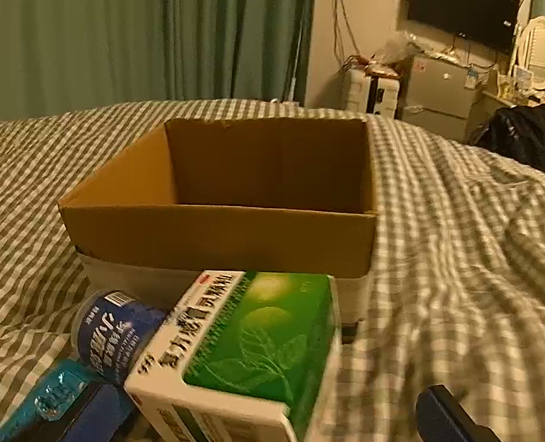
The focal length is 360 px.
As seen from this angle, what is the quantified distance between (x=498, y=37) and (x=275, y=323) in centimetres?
248.5

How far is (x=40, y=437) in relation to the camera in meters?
0.060

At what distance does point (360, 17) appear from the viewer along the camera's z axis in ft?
6.231

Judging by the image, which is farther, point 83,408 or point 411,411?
point 411,411

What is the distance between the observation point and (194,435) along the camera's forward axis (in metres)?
0.137

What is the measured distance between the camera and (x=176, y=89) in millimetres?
2232

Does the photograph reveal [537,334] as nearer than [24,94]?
Yes

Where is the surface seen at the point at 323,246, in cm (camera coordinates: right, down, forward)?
(2.8, 1.4, 19.9)

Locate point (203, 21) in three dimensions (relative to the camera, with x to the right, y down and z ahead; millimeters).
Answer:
(-431, -1320, 2037)

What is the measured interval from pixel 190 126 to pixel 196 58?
210.4 cm

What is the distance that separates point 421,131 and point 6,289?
2.320 ft

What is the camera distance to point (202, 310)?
0.171 meters

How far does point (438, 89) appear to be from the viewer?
5.637 feet

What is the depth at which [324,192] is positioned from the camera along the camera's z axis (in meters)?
0.376

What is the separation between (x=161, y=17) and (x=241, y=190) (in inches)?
85.11

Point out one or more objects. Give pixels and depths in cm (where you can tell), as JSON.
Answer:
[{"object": "mirror", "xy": [539, 50]}, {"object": "open cardboard box", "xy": [223, 217], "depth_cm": 20.0}, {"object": "blue-labelled bottle", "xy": [113, 336], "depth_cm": 19.6}, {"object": "dark bag", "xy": [530, 136], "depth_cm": 105.0}, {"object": "teal blister pack", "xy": [50, 400], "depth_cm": 18.3}]

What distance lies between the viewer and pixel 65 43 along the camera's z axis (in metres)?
1.099

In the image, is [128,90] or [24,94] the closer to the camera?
[24,94]
